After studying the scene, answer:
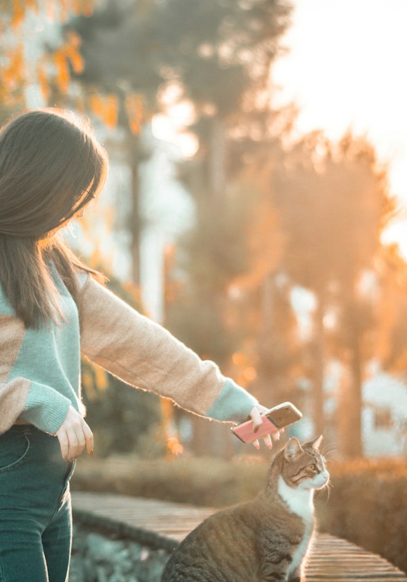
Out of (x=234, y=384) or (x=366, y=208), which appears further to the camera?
(x=366, y=208)

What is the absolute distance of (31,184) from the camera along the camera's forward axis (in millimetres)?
2769

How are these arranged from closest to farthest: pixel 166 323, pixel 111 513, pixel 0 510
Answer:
pixel 0 510, pixel 111 513, pixel 166 323

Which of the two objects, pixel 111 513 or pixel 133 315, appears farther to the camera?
pixel 111 513

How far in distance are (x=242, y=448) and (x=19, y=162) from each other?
18025mm

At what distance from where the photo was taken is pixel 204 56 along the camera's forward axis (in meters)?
25.2

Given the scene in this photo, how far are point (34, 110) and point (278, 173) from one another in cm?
2411

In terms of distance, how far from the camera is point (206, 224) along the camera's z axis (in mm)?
23393

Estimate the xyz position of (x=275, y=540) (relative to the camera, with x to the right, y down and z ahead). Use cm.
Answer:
(25, 86, 330)

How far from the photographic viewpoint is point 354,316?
25.6 meters

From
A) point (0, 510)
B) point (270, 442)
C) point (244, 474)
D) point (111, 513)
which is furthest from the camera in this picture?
point (244, 474)

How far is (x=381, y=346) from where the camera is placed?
84.4ft

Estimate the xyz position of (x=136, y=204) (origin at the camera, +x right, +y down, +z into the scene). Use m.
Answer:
(-1.71, -2.20, 24.94)

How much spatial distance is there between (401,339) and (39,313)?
86.3ft

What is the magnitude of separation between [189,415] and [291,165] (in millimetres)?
7423

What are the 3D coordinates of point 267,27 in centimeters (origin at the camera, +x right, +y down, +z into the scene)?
(163, -678, 2583)

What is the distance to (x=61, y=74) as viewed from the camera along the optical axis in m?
8.86

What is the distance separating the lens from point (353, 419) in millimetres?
24620

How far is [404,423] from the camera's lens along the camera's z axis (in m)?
9.66

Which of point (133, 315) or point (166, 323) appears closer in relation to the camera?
point (133, 315)

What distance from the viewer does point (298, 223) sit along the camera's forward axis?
26033 millimetres

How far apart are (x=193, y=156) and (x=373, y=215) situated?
5.26 m

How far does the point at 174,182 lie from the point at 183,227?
4.63 m
